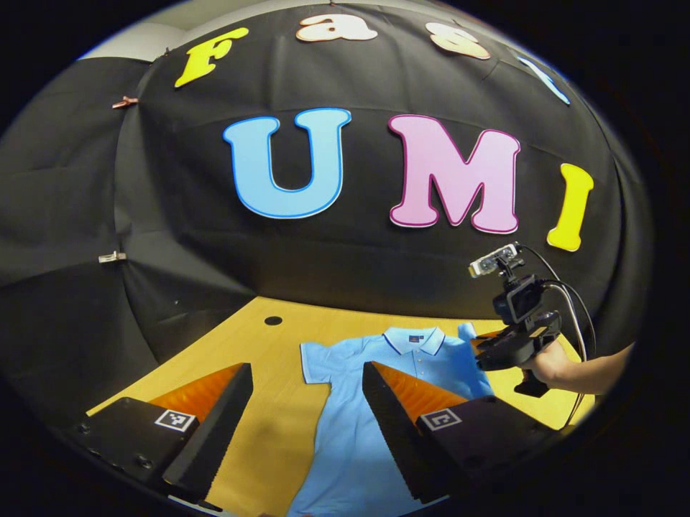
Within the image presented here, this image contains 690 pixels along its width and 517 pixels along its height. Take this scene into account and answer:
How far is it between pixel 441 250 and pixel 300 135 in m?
0.469

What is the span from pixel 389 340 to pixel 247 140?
69.2cm

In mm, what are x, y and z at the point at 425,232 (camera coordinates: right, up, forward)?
(195, 71, 536)

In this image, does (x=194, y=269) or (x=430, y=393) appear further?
(x=194, y=269)

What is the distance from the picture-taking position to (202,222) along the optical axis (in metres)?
0.609

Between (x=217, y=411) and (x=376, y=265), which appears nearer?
(x=217, y=411)

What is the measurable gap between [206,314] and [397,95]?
0.971 metres

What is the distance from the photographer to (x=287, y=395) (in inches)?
14.08

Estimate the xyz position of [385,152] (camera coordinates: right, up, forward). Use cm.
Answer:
(10.0, 27.3, 47.7)

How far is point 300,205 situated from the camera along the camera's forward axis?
0.543m

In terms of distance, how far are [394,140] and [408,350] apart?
563 millimetres

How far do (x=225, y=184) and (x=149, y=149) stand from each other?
0.408 m

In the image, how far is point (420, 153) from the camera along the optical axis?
1.527 feet

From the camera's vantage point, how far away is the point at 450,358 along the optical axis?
0.468 m

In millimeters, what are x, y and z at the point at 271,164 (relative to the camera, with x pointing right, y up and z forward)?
(-175, 269, 515)

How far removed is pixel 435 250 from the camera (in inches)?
21.75

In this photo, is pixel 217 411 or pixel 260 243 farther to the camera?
pixel 260 243

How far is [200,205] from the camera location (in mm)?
587

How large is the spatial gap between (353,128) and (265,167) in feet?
0.792

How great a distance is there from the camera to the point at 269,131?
0.478 m

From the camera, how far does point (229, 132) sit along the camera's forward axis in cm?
48.5

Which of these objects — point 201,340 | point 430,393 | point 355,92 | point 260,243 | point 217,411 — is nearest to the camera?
point 217,411

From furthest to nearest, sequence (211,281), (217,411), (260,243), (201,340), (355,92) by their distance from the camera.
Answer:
(211,281) → (260,243) → (201,340) → (355,92) → (217,411)
